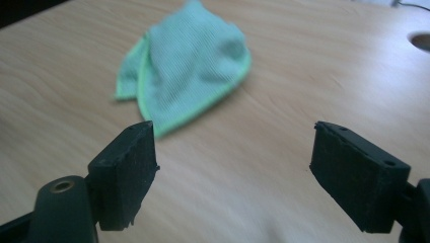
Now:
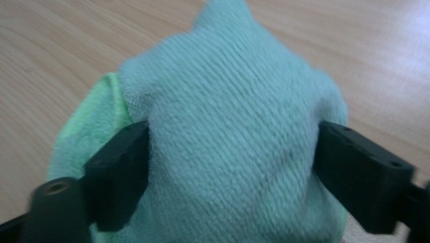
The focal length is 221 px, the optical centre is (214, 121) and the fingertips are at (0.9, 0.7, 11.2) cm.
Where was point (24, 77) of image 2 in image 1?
[94, 49]
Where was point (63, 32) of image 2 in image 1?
[112, 30]
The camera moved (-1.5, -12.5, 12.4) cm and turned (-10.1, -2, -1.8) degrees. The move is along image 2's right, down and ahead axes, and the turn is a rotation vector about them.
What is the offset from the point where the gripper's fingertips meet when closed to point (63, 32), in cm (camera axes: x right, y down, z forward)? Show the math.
Same point in image 1: (112, 30)
Lens distortion: small
Corrected for the turn = (112, 30) rotated by (10.1, 2, 1.8) degrees = (116, -21)
Disparity in x = 116 - 63 = 53 px
Pixels from centre = 116 - 214 = -98 px
Depth = (focal length * move right - pixels from centre * move ahead) / disparity = (221 * (-1.5) - (-98) * 12.4) / 53 = (-331.5 - (-1215.2)) / 53 = 883.7 / 53 = 16.7 cm
Right of the camera = (x - centre x) * depth / focal length = (63 - 214) * 16.7 / 221 = -11.4 cm
Down from the camera = (y - centre y) * depth / focal length = (32 - 121) * 16.7 / 221 = -6.7 cm
Offset = (right, down, depth) - fingertips = (-11.4, -6.7, 16.7) - (0.9, 0.7, 11.2) = (-12.3, -7.4, 5.5) cm
Between the fingers? no
